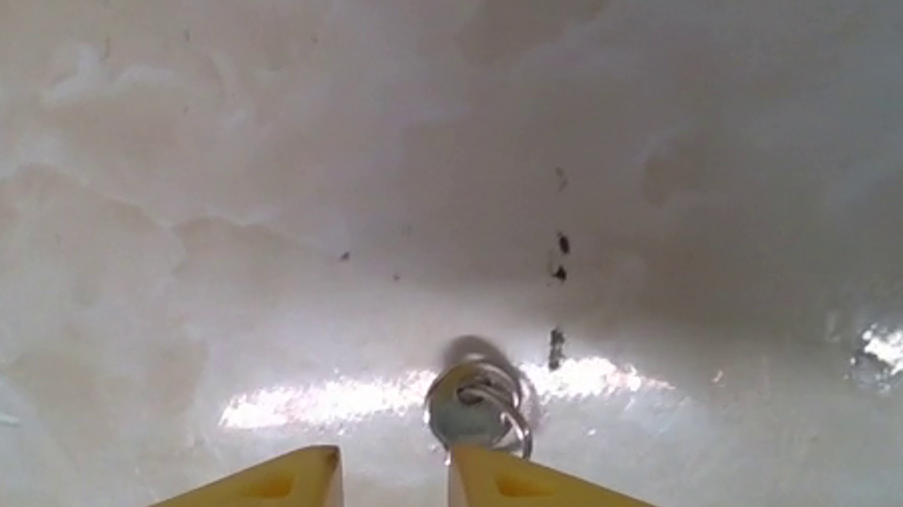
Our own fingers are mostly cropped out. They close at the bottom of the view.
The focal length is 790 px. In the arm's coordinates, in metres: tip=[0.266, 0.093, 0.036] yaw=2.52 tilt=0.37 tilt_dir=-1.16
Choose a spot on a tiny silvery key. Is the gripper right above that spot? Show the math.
Tiny silvery key: at (475, 403)
Spot straight below the gripper: (453, 376)
Error right in the image ≈ 0.004 m
Error up in the image ≈ -0.003 m
Image right, in the arm's axes = (cos(yaw), sin(yaw)) = (cos(2.52), sin(2.52)) = (-0.813, 0.582)
Image up, in the arm's axes = (-sin(yaw), cos(yaw)) = (-0.582, -0.813)
Move = error right × image right + error up × image up = 0.004 × (-0.813, 0.582) + (-0.003) × (-0.582, -0.813) = (-0.002, 0.005) m
New position = tip + move = (0.266, 0.093) + (-0.002, 0.005) = (0.264, 0.098) m
Length of the move = √((-0.002)² + 0.005²) = 0.005 m
Lined up (within 0.02 m)? 0.005 < 0.02, so yes
